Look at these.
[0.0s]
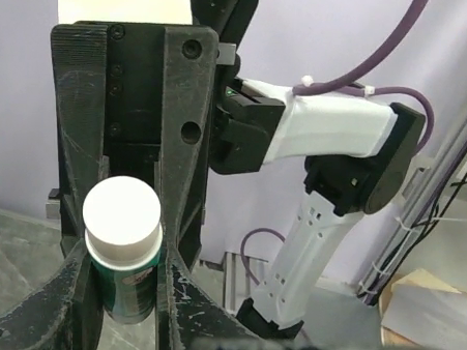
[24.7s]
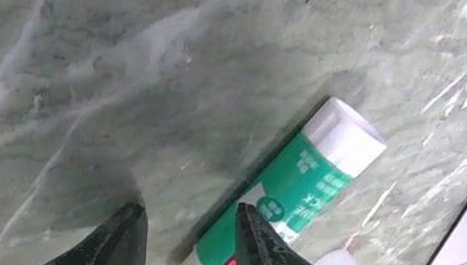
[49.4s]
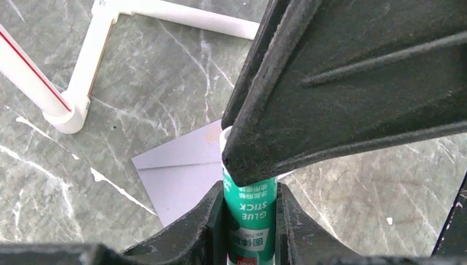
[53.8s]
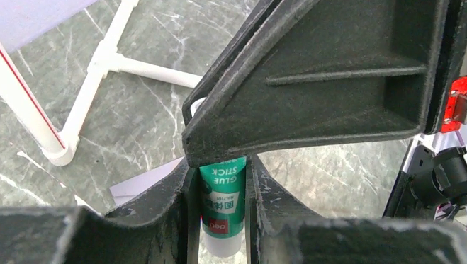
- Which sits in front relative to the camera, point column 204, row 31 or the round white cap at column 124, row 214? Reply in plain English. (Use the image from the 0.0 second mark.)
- Between point column 204, row 31 and the round white cap at column 124, row 214, the one closer to the camera is the round white cap at column 124, row 214.
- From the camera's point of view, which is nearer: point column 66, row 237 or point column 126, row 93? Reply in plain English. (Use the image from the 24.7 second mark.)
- In the comparison between point column 66, row 237 and point column 126, row 93, the closer to the camera is point column 126, row 93.
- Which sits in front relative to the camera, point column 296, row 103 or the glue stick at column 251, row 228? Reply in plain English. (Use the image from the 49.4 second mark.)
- The nearer to the camera, of point column 296, row 103 and the glue stick at column 251, row 228, is point column 296, row 103.
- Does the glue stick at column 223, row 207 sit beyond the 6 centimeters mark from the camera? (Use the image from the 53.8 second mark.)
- Yes
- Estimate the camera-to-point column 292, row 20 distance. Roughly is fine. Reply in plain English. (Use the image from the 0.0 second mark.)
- Along the camera's viewing axis, point column 292, row 20 is 77 centimeters out.
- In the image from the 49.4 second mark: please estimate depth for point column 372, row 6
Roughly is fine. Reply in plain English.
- The camera sees point column 372, row 6 at a depth of 8 centimeters.
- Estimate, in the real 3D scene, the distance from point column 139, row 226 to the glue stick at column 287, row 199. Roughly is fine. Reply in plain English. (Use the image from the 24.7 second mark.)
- Going straight from point column 139, row 226 to the glue stick at column 287, row 199 covers 4 centimeters.
